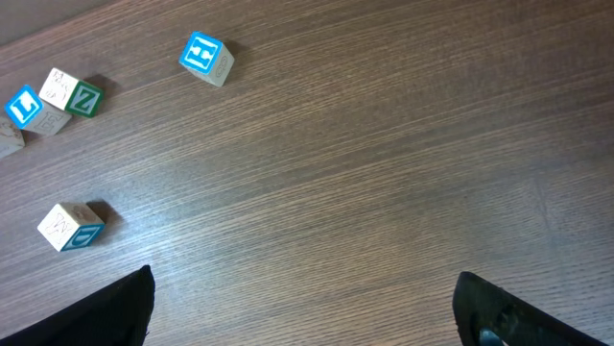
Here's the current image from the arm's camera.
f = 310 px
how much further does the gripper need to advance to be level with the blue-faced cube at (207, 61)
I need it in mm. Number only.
202
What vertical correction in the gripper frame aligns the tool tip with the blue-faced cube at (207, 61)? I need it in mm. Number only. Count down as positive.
-48
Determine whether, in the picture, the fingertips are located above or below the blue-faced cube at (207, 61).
below
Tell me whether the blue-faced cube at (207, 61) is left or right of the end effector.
left
